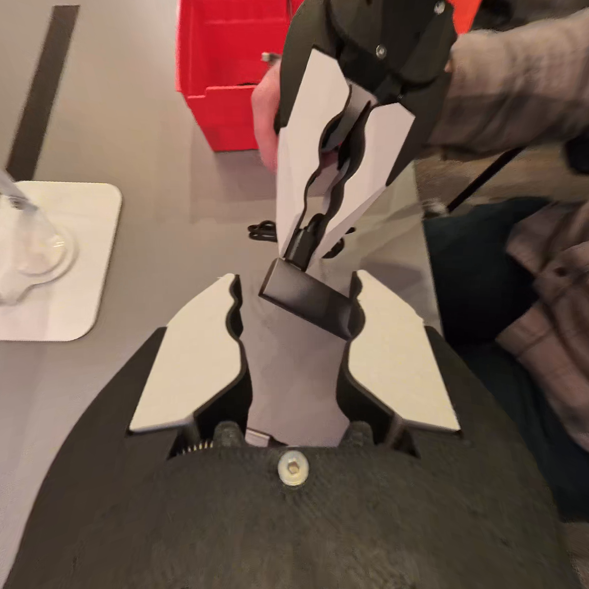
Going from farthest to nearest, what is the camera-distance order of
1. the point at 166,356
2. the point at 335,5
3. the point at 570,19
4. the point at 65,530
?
the point at 570,19 > the point at 335,5 > the point at 166,356 > the point at 65,530

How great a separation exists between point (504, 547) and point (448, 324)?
43.9 centimetres

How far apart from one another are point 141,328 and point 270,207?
0.241 m

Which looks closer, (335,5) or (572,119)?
(335,5)

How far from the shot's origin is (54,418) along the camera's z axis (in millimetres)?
295

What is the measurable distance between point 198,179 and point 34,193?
9.06 inches

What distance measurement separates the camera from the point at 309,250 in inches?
5.37

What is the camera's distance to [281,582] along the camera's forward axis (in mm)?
37

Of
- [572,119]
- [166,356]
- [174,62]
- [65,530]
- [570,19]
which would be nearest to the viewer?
[65,530]

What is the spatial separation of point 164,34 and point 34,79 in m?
0.229

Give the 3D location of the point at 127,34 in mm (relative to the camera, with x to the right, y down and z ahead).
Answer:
(-296, -464, 444)

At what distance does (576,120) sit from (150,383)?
0.468 metres

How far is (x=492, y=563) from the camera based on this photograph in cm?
3.8

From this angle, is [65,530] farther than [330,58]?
No

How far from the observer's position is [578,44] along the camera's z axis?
0.778 feet

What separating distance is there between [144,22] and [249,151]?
13.42 inches

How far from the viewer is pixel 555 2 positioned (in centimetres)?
145.4

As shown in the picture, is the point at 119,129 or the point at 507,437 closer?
the point at 507,437

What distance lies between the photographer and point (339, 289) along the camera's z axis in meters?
0.341

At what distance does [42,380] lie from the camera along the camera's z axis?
1.001ft

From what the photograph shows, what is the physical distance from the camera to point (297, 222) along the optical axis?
0.436 ft

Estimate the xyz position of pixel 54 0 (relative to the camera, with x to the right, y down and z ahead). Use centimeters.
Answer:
(-44.1, -54.4, 46.1)

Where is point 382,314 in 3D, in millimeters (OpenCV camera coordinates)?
(34, 7, 95)
